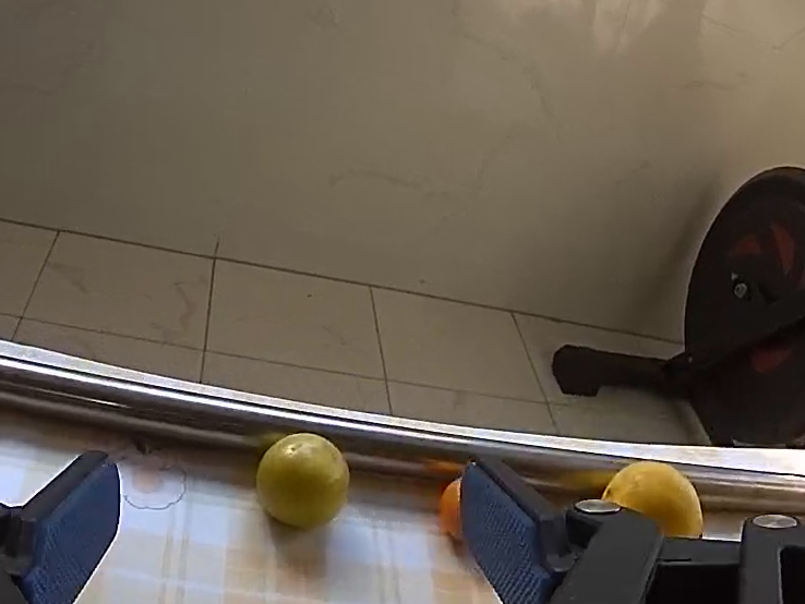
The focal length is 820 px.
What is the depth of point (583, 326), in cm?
151.4
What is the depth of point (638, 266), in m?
1.444
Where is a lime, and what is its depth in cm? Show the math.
Pixel: (302, 480)
Edge pixels: (303, 433), (303, 531)
Apparent span = 531 - 433 = 98 px
True span ≈ 4.8 cm
Depth = focal length × true span / apparent span = 820 × 4.8 / 98 = 40.2 cm
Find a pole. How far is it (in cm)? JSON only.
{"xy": [40, 379], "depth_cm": 39.8}
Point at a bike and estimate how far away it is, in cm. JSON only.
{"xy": [793, 292], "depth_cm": 105.9}
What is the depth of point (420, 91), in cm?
126.6
